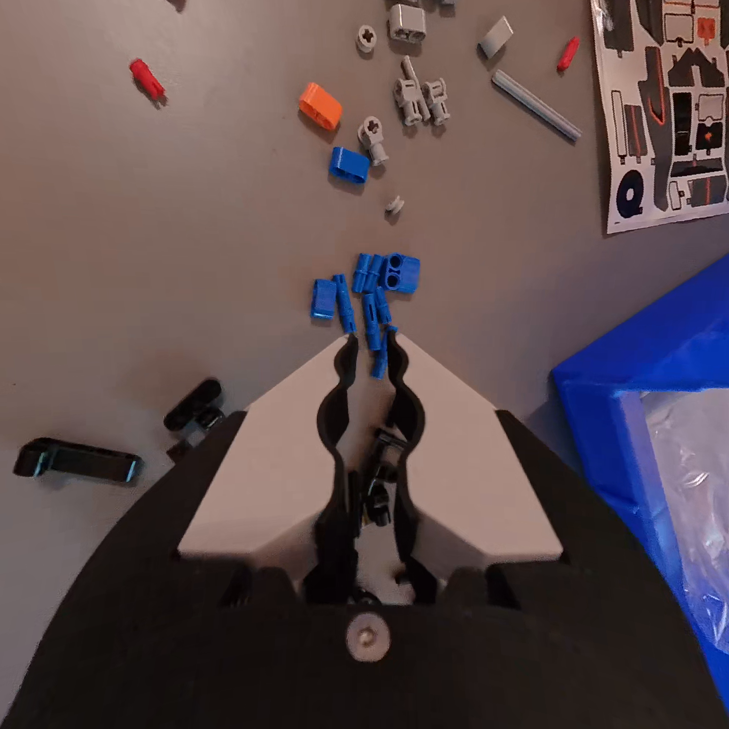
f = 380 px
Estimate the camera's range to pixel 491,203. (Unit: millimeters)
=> About 182 millimeters.
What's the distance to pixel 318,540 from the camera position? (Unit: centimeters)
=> Depth: 7.0 centimeters.
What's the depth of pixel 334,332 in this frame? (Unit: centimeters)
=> The depth is 16.2 centimeters.
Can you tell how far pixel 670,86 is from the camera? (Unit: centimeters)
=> Approximately 21.1 centimeters.
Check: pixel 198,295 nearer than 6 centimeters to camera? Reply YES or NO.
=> NO
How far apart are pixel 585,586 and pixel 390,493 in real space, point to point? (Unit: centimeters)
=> Approximately 12.5 centimeters.
